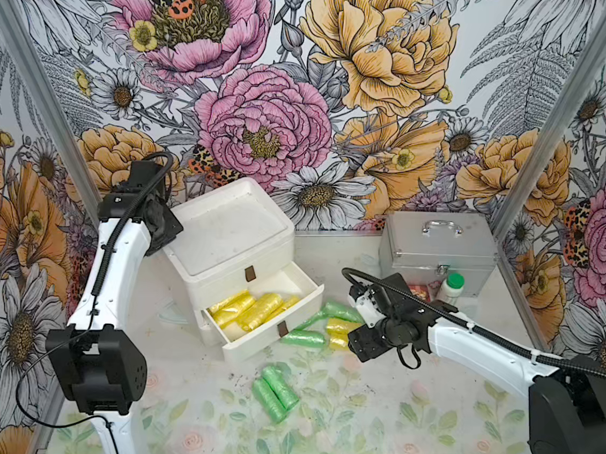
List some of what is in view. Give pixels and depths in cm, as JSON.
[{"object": "white drawer cabinet", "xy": [242, 236], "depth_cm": 89.4}, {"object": "white middle drawer", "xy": [236, 323], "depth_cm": 91.9}, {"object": "silver metal case", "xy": [413, 253], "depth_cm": 100.2}, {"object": "white bottle green cap", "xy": [452, 287], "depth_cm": 100.0}]
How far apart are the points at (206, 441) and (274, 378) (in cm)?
19.3
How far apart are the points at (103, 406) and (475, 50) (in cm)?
98.9
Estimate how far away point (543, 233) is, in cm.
107.0
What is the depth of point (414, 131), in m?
1.019
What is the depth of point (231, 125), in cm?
100.7
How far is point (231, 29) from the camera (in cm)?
84.3
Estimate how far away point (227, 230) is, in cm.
90.9
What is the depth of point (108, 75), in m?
0.914
